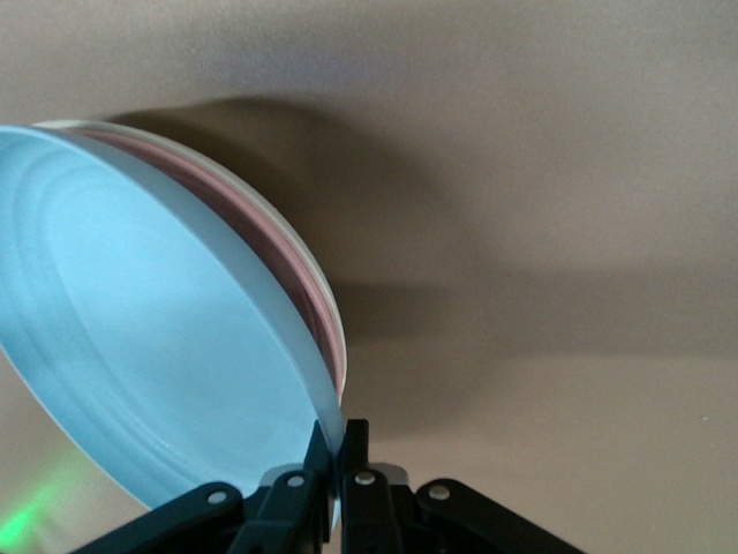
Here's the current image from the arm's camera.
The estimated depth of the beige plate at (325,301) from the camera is 7 inches.
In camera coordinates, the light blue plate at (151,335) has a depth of 8 inches.
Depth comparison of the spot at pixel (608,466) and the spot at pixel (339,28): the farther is the spot at pixel (608,466).
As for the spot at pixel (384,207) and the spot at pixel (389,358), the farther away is the spot at pixel (389,358).
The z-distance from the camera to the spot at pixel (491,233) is 7 inches.
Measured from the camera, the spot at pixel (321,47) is 6 inches away.
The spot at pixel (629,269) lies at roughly 7 inches from the camera.
